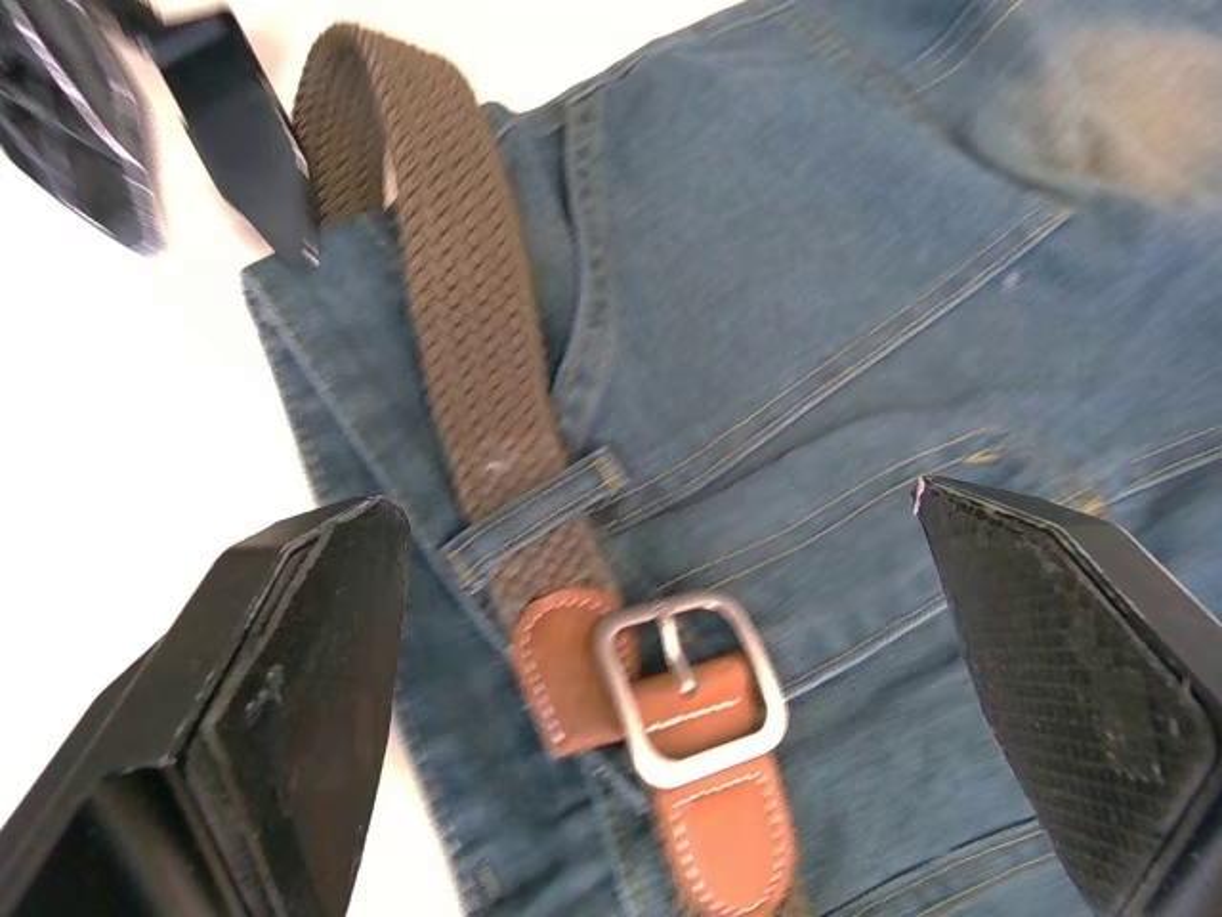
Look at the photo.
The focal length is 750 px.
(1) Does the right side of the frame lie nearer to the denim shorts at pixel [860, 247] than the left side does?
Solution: yes
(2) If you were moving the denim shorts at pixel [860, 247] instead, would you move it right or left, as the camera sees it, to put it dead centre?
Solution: left
